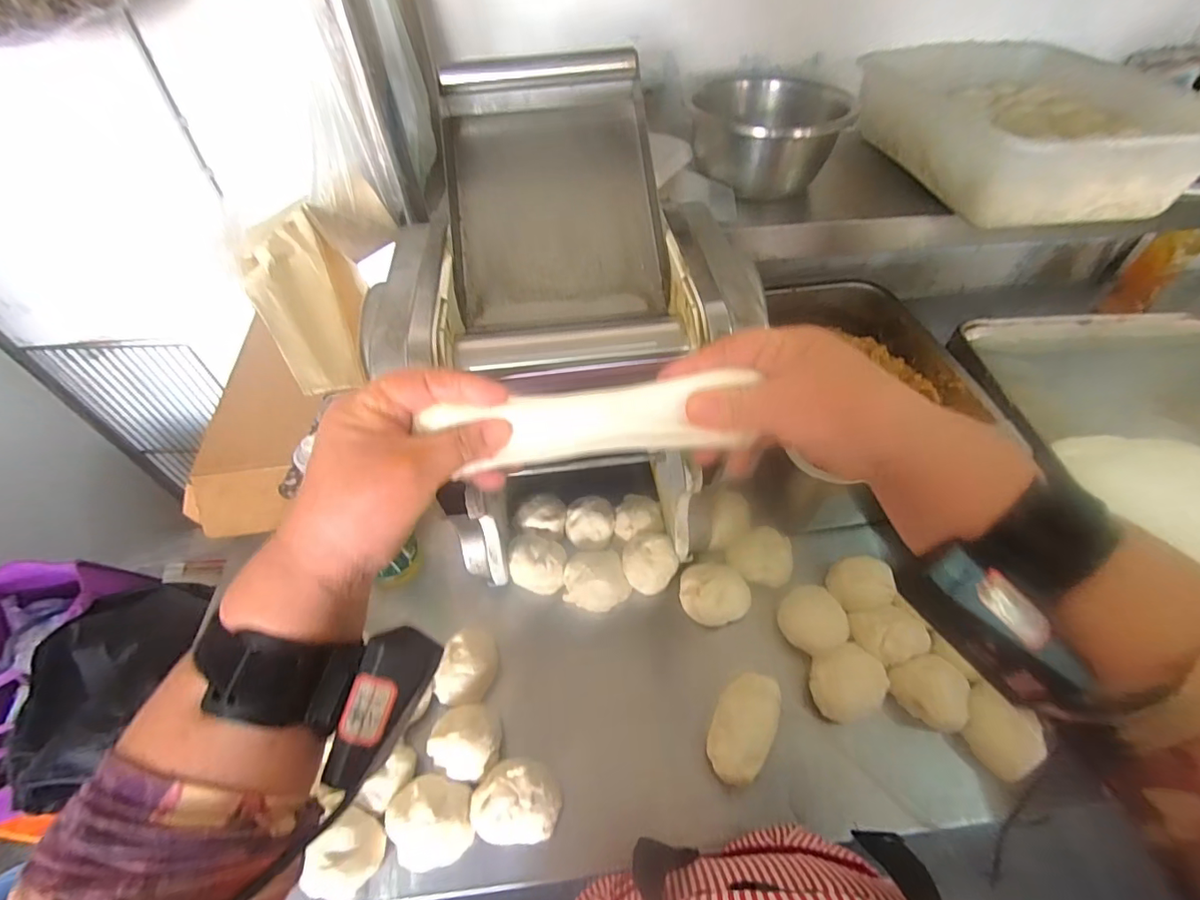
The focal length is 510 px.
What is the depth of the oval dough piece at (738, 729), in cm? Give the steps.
Edge pixels: (761, 674), (724, 784)
Physical size ≈ 11.3 cm
Size in pixels = √((761 - 724)² + (784 - 674)²) = 116 px
Depth = focal length × physical size / size in pixels = 510 × 11.3 / 116 = 49.7 cm
